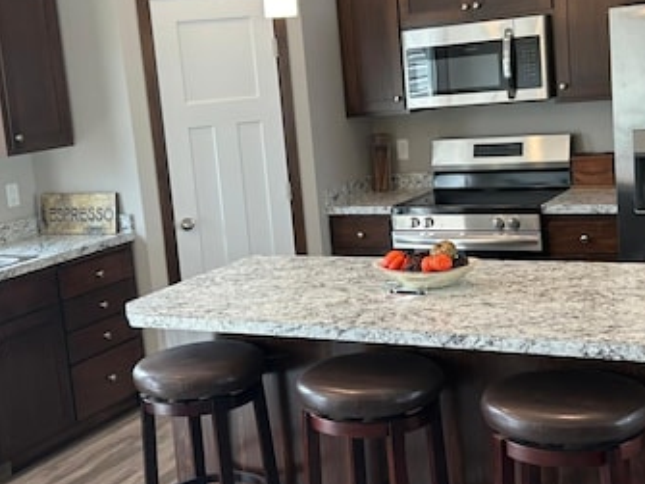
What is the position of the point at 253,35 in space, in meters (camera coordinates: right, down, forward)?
(-0.33, -0.99, 4.47)

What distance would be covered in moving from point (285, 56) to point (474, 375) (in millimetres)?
2336

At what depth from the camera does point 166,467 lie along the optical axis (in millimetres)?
3892

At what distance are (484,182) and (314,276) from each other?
2035 millimetres

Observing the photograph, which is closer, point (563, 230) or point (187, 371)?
point (187, 371)

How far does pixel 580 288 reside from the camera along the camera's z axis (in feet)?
8.74

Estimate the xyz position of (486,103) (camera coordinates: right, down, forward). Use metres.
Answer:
(0.78, -0.67, 4.50)

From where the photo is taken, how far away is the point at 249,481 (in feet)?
9.72

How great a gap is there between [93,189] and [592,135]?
8.16 feet

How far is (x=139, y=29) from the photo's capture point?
4.37 m

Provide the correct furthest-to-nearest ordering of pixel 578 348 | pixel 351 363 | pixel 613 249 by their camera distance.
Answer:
1. pixel 613 249
2. pixel 351 363
3. pixel 578 348

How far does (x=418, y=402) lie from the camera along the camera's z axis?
7.89 ft

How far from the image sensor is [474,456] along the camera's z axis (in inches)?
105

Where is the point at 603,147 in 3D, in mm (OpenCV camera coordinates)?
(1386, -467, 4646)

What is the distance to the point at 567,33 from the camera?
14.2ft

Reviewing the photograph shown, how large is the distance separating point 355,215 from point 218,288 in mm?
1743

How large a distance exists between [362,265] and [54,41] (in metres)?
2.23

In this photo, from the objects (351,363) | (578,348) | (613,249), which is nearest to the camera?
(578,348)

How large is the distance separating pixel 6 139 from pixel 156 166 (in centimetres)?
70

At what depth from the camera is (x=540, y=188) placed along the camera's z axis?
4742 mm

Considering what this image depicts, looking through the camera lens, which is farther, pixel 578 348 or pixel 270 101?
pixel 270 101

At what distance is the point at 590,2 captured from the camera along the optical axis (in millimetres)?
4254

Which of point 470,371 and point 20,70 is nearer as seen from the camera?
point 470,371
